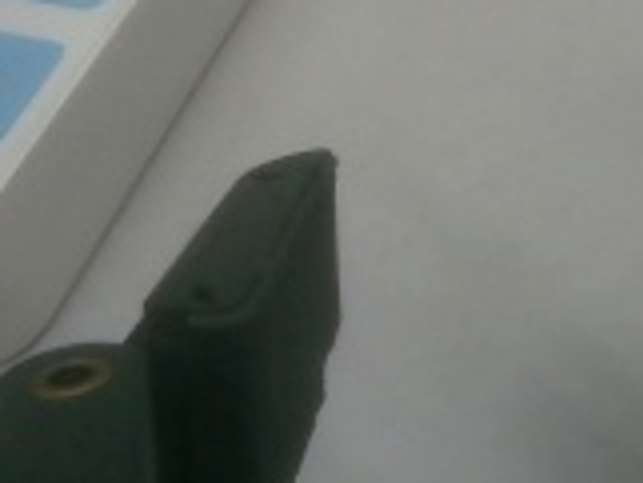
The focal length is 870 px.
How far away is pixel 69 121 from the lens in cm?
14.8

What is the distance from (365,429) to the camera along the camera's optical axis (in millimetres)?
137

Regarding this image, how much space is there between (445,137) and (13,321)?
7.9 cm

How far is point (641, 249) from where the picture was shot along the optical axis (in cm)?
14.1

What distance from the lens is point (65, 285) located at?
0.16m

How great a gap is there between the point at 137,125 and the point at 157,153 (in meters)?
0.01

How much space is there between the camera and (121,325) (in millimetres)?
156

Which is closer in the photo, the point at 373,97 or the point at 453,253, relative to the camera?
the point at 453,253

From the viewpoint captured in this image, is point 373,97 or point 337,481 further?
point 373,97

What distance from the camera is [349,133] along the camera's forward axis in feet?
0.55

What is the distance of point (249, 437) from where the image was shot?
7.2 centimetres

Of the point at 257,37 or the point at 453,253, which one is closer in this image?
the point at 453,253

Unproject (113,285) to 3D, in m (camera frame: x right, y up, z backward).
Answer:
(-0.035, -0.007, -0.161)

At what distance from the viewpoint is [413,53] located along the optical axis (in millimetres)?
175

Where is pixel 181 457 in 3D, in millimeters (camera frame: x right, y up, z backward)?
(-11, -17, -74)

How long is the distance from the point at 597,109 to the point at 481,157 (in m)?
0.02

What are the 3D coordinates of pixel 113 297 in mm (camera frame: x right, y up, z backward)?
(-35, -9, -159)

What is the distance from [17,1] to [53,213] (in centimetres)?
4.0

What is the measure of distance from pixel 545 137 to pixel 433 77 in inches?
1.06

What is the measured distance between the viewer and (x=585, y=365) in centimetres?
13.4

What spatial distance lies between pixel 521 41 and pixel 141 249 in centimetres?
8.3
